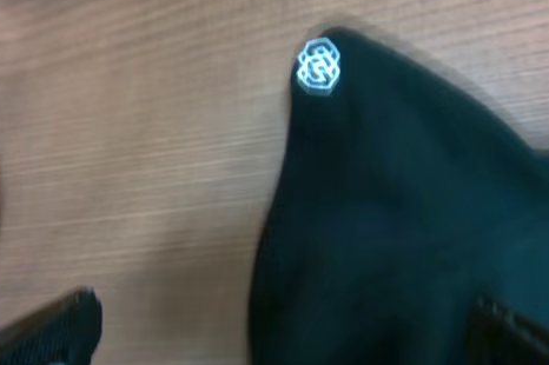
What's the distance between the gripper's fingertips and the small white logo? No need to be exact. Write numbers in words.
Six inches
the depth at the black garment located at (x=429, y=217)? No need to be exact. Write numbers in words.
Seven inches
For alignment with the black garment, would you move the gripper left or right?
Right
